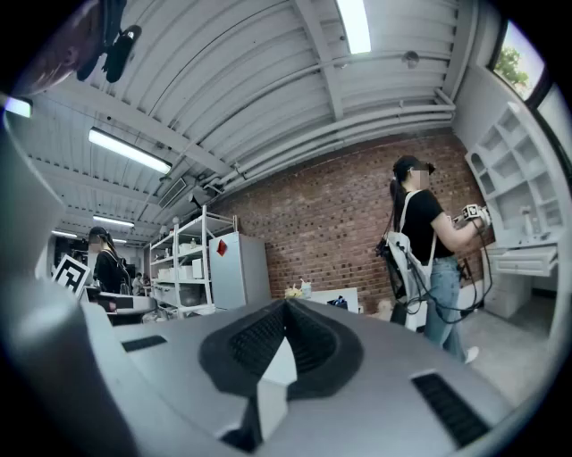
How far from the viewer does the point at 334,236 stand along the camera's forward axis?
5.230 ft

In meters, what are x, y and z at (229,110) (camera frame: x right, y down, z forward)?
(-0.715, -1.499, 1.283)

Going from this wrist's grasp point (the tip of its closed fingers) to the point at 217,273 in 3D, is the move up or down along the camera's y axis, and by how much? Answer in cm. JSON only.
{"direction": "down", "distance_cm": 46.8}

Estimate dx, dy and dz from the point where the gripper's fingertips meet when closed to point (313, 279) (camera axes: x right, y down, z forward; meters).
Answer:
(0.342, 0.574, 1.502)

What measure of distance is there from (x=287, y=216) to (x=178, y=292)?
85.63 inches

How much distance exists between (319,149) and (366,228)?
1.236 m

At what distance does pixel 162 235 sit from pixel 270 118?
10.820 feet

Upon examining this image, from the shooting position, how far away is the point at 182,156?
174.7 cm

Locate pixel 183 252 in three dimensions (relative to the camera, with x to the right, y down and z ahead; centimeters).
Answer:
(-164.3, 35.9, 184.0)

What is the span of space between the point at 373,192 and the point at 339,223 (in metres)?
0.591

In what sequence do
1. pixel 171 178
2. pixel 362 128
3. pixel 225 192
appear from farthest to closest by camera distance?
pixel 225 192, pixel 171 178, pixel 362 128

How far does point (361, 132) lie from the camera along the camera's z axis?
1.466 metres

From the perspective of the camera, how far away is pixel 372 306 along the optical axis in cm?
126.3

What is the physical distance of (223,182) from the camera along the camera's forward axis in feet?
6.711

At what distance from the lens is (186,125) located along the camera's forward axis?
1280 millimetres

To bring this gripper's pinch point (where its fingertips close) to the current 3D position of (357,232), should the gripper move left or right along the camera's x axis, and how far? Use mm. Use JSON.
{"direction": "right", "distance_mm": 854}

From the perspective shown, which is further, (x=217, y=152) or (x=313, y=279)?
(x=217, y=152)

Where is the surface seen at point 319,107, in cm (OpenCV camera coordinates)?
(44.9, -166.2, 143.3)

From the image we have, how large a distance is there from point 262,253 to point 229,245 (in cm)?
49.9

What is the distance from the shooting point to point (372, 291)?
1.300m

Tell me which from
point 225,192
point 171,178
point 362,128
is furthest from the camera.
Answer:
point 225,192

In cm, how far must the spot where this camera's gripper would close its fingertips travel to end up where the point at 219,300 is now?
169.4

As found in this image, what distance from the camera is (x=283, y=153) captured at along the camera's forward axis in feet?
5.845

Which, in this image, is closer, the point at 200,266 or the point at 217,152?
the point at 200,266

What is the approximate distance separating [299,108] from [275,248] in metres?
1.964

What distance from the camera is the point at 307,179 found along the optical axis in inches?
73.80

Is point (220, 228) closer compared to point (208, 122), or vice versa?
point (208, 122)
